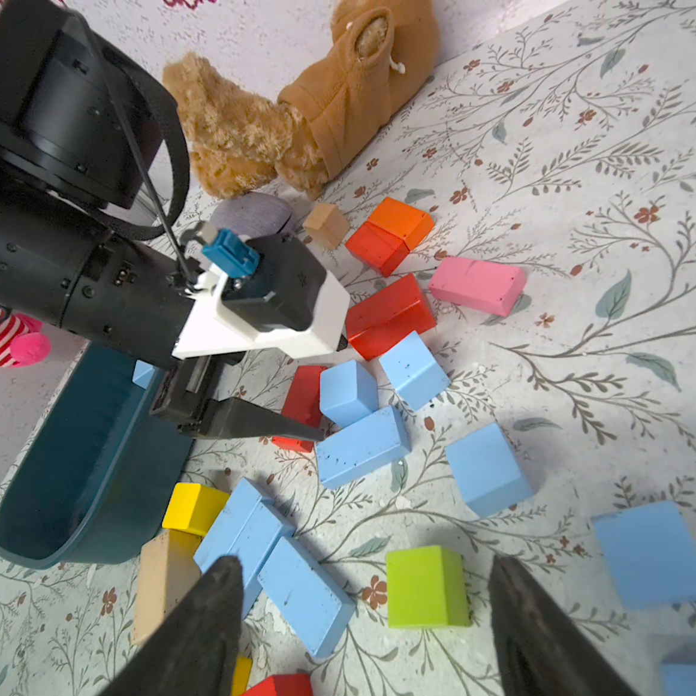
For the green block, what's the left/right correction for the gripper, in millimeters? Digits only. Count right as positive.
26

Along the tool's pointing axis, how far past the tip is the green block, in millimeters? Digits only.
58

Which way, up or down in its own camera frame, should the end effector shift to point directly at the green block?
down

